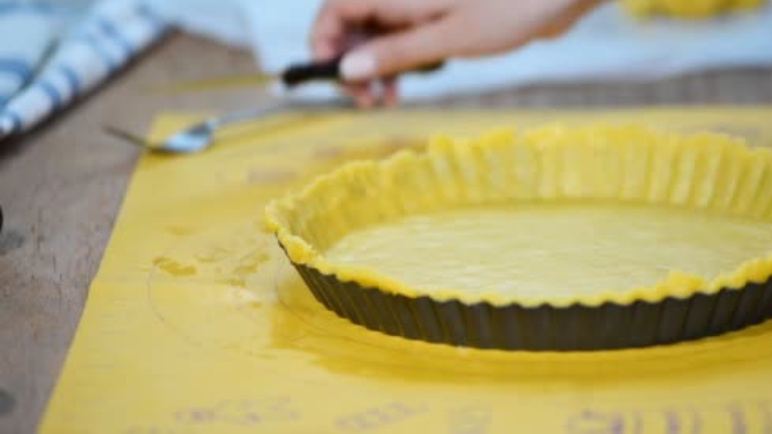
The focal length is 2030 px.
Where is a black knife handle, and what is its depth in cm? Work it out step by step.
Position in the image: (330, 71)
Edge pixels: (280, 74), (442, 65)
Size in pixels = sqrt((442 - 280)^2 + (74 - 65)^2) = 162 px
True size: about 8.9 cm
Distance = focal length * true size / size in pixels = 2030 * 8.9 / 162 = 111.5 cm
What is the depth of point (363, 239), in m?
0.930
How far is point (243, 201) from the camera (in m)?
1.023
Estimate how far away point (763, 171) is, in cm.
94.6
